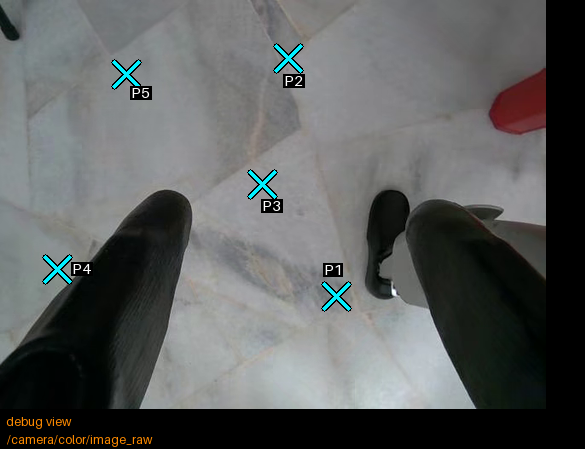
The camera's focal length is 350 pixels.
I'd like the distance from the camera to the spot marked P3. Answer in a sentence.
The camera sees the spot marked P3 at a depth of 63.4 cm.
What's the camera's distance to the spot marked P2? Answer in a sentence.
The camera is separated from the spot marked P2 by 61.9 cm.
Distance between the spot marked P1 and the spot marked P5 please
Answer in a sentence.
The direct distance between the spot marked P1 and the spot marked P5 works out to 57.9 cm.
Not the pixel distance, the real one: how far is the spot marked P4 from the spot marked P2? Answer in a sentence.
The distance from the spot marked P4 to the spot marked P2 is 61.8 cm.
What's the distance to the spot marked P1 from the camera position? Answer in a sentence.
The spot marked P1 has a depth from the camera of 63.0 cm.
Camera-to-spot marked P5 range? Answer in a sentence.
The distance between the camera and the spot marked P5 comes out to 65.7 cm.
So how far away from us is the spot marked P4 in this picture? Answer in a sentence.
The depth of the spot marked P4 is 69.9 cm.
